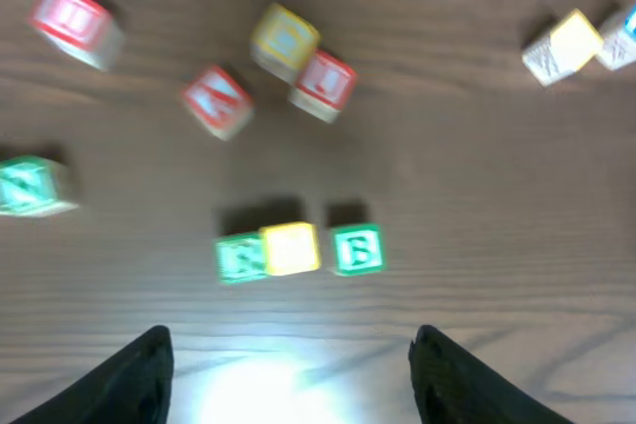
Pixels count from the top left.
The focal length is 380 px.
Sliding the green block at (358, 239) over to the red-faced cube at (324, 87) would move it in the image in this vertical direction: up.
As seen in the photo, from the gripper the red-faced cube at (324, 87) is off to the right.
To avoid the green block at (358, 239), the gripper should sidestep left.
